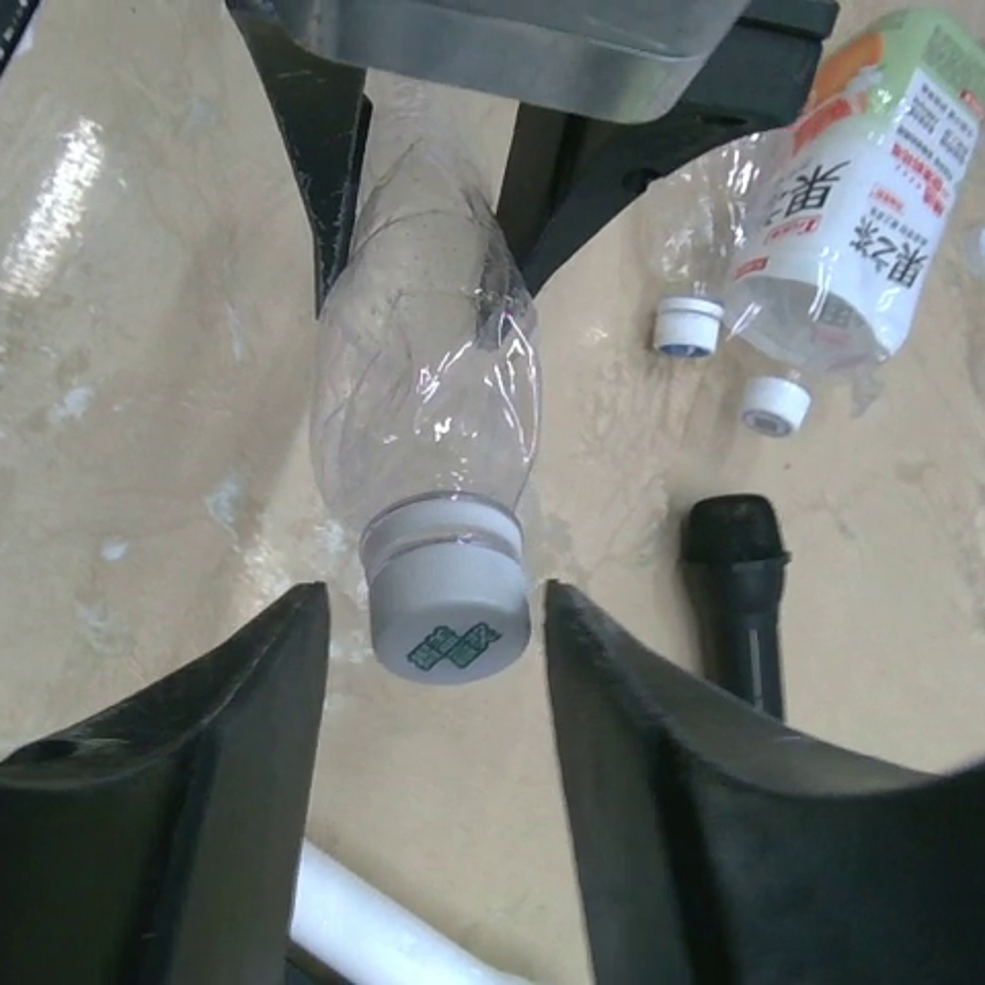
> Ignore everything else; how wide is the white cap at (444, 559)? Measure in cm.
around 2.9 centimeters
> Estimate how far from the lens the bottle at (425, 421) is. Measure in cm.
around 15.8 centimeters
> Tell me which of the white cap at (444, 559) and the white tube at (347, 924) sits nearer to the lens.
the white cap
